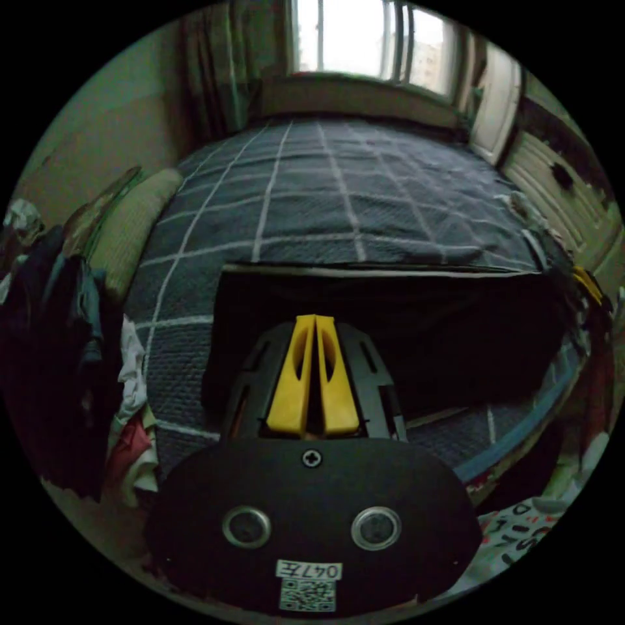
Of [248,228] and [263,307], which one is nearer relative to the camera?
[263,307]

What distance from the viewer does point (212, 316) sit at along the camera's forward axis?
416mm

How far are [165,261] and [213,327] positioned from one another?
37.8cm

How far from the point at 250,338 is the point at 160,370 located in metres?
0.264

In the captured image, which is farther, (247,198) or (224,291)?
(247,198)

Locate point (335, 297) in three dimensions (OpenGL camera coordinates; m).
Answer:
(0.051, 0.049, -0.429)

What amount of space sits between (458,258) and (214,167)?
1395 mm

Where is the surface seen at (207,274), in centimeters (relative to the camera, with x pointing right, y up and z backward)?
(-31.0, 12.7, -47.4)

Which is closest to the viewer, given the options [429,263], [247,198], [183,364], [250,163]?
[183,364]

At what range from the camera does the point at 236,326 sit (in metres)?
0.400

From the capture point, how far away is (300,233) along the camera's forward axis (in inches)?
20.73

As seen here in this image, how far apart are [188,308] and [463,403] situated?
74.1 centimetres

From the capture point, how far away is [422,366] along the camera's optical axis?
1.214 ft

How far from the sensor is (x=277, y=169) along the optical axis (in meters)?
0.735

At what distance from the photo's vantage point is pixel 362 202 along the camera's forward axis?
1.976 ft

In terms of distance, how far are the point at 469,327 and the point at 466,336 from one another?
0.110 feet

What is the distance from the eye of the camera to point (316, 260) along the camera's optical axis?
0.483 meters

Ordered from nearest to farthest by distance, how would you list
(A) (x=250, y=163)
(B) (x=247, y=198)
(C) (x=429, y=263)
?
(C) (x=429, y=263) < (B) (x=247, y=198) < (A) (x=250, y=163)

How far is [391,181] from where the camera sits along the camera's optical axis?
702 millimetres

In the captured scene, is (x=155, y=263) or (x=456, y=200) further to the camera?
(x=456, y=200)

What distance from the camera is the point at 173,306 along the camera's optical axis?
1.406 ft

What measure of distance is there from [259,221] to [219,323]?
14.77 inches

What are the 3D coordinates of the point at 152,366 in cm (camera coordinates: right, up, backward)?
(-42.2, -12.5, -35.7)
